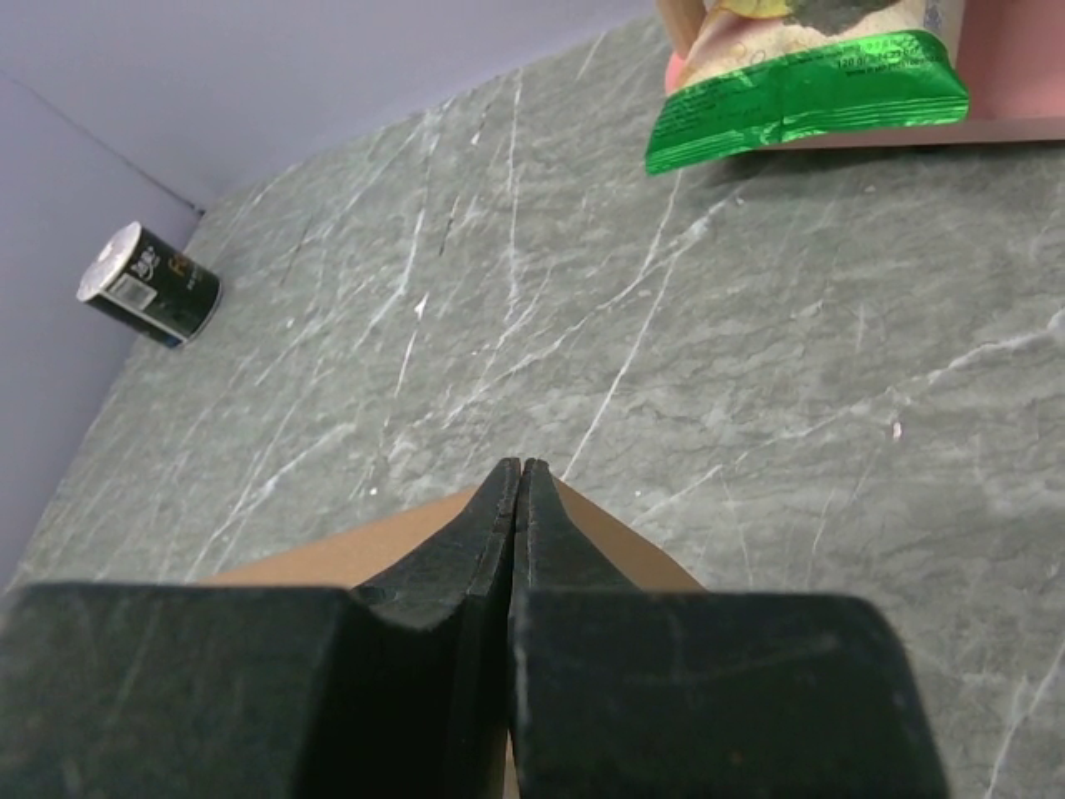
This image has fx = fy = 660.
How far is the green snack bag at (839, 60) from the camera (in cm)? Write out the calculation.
True span: about 13.7 cm
Opposite edges: (680, 88), (957, 40)
Span in pixels = sqrt((957 - 680)^2 + (88 - 40)^2) = 281 px
Distance = focal length * true span / span in pixels = 660 * 13.7 / 281 = 32.2 cm
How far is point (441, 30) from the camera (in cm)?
64.9
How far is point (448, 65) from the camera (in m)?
0.68
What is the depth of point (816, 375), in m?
0.33
